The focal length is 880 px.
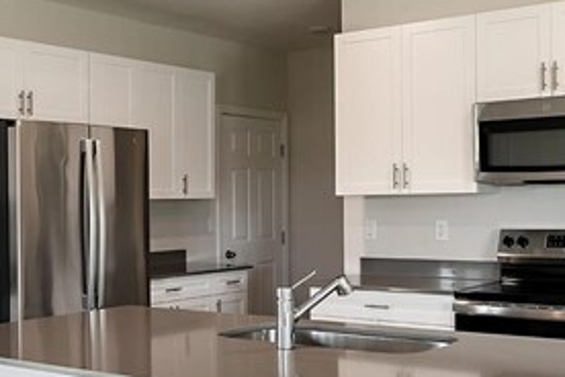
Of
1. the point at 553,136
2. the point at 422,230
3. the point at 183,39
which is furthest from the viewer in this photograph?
the point at 183,39

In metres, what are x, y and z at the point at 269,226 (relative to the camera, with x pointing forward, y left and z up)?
(7.04, 0.11, -0.31)

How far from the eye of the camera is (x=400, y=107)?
4667mm

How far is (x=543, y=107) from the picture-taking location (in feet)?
13.8

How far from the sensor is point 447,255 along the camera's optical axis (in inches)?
191

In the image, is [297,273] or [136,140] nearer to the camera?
[136,140]

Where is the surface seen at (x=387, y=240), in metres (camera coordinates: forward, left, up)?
(5.06, -0.61, -0.30)

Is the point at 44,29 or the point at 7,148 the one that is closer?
the point at 7,148

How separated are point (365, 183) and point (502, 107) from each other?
863mm

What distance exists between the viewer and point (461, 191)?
4488 millimetres

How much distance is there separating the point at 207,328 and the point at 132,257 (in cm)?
197

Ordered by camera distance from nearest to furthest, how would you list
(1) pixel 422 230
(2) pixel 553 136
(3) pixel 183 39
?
(2) pixel 553 136 → (1) pixel 422 230 → (3) pixel 183 39

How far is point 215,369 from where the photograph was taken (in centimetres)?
220

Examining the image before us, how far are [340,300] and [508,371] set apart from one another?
2.45 metres

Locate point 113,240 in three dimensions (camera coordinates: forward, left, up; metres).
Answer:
(4.67, 0.91, -0.28)

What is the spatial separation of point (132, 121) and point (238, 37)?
1510 mm

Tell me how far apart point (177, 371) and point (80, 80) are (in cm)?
333

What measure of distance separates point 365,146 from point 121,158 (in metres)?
1.33

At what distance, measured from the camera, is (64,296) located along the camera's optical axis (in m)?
4.40

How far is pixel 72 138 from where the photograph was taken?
4.50m

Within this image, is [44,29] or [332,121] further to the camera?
[332,121]

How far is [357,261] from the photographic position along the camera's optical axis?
515 cm

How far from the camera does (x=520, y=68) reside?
14.1ft
